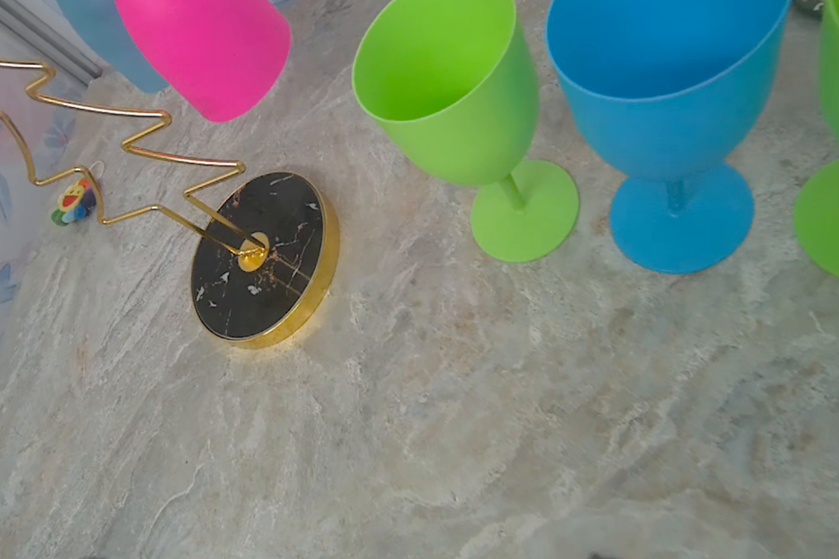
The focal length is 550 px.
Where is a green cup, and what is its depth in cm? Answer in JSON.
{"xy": [446, 73], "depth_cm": 31.4}
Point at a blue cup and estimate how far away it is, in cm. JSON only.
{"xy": [671, 4], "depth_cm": 24.5}
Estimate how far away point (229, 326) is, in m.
0.48
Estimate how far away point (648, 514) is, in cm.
29.4
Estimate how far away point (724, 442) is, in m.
0.29
